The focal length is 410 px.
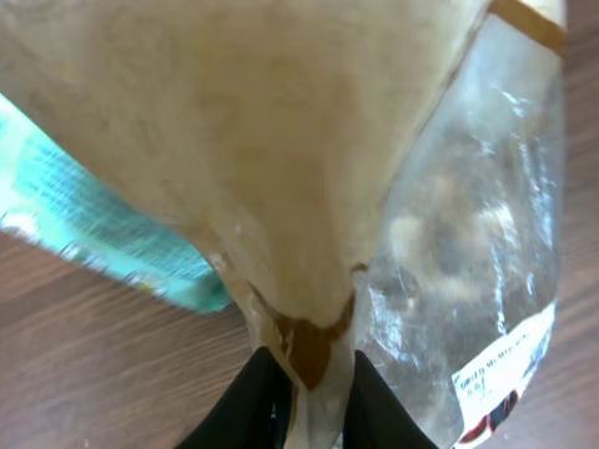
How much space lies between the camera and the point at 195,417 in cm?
19.0

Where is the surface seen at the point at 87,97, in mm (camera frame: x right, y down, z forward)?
(-56, -34, 109)

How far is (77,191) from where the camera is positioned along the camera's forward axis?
0.381 feet

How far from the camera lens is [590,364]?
0.179m

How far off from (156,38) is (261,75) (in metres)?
0.029

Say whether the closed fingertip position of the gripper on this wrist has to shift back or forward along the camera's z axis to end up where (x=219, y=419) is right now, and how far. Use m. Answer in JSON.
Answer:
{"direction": "back", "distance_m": 0.033}

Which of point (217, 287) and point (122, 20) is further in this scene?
point (217, 287)

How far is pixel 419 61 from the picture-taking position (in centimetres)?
11.9

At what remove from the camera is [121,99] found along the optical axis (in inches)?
4.33

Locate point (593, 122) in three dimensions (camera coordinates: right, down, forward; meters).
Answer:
(0.101, -0.035, 0.135)

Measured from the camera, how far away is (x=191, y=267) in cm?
12.5

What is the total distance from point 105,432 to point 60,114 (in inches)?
6.13

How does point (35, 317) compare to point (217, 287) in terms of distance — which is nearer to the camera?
point (217, 287)

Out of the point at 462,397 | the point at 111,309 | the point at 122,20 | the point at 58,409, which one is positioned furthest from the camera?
the point at 58,409

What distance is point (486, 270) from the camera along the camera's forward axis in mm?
126

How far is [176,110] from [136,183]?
2.3 cm

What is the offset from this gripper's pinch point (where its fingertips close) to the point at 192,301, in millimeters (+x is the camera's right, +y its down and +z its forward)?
(-36, -9, 39)

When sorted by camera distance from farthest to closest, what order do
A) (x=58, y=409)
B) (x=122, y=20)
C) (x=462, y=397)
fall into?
(x=58, y=409) > (x=462, y=397) > (x=122, y=20)

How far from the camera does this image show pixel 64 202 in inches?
4.60

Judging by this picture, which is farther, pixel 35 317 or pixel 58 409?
pixel 58 409

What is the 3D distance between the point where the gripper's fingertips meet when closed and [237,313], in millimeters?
76

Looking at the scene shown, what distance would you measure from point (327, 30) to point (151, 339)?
137 mm

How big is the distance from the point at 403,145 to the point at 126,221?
86 mm

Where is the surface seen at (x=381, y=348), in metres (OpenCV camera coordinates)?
(0.025, 0.039, 0.126)

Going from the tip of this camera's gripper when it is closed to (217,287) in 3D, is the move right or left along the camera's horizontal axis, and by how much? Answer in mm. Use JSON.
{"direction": "left", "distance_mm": 29}

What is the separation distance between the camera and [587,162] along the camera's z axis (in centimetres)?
14.1
